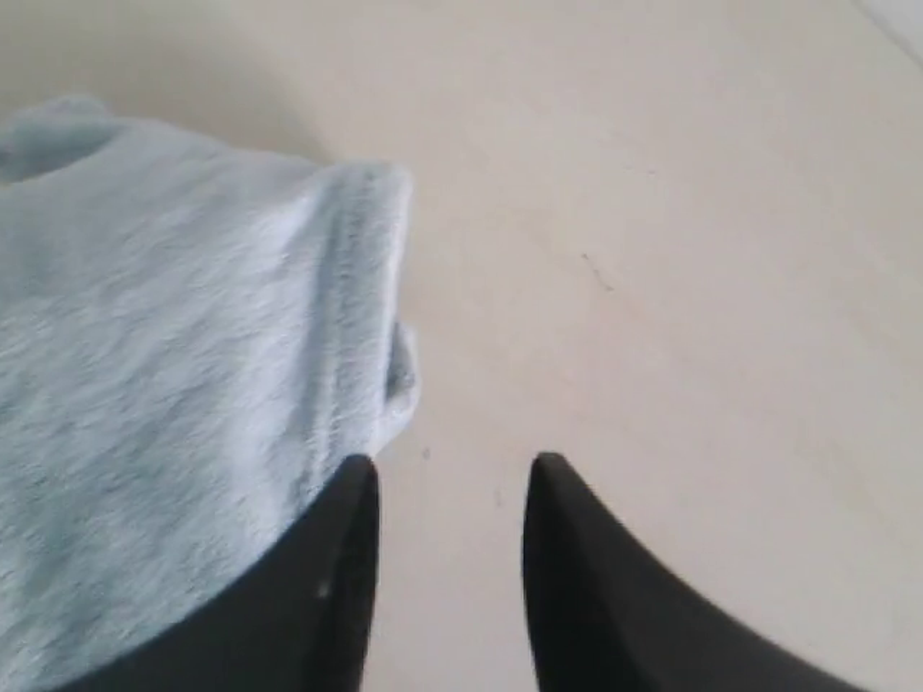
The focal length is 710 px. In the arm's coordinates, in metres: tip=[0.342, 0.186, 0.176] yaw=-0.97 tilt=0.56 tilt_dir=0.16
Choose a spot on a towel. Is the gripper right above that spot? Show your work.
Towel: pixel (206, 346)
Going straight down, the gripper lands at: (338, 454)
Error right in the image ≈ -0.050 m
Error up in the image ≈ 0.037 m
Image right, in the arm's axes = (cos(yaw), sin(yaw)) = (cos(-0.97), sin(-0.97)) = (0.565, -0.825)
Image up, in the arm's axes = (-sin(yaw), cos(yaw)) = (0.825, 0.565)
Move = error right × image right + error up × image up = -0.050 × (0.565, -0.825) + 0.037 × (0.825, 0.565) = (0.002, 0.062) m
New position = tip + move = (0.342, 0.186) + (0.002, 0.062) = (0.344, 0.248) m
Distance to move = √(0.002² + 0.062²) = 0.062 m
Lined up (within 0.02 m)? 0.062 ≥ 0.02, so no
